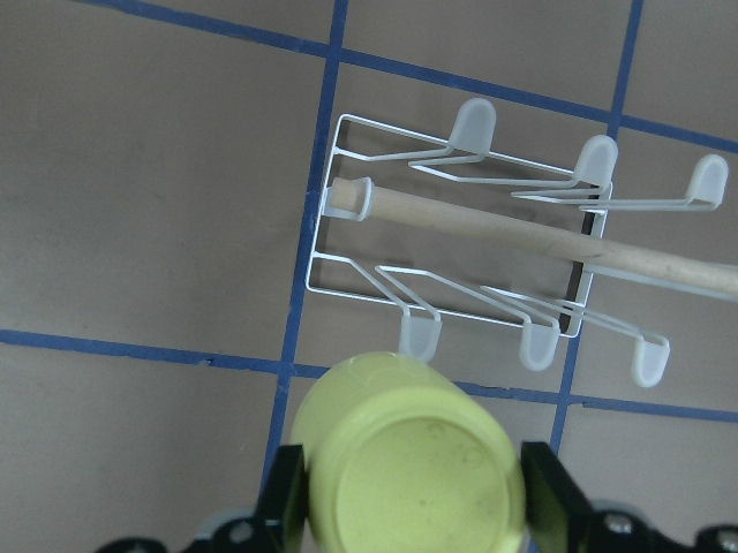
**Question:** Now find how far the surface at (x=469, y=318) is from the wooden dowel at (x=507, y=229).
**Answer:** Approximately 7.7in.

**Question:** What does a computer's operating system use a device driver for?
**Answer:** It uses a driver to communicate with and control a piece of hardware.

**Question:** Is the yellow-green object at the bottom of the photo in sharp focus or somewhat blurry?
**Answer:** Somewhat blurry

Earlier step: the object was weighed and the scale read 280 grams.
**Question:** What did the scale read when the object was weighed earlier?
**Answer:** The scale read 280 grams.

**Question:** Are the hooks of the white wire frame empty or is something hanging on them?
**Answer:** The hooks are empty.

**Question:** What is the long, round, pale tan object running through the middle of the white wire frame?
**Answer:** A wooden rod

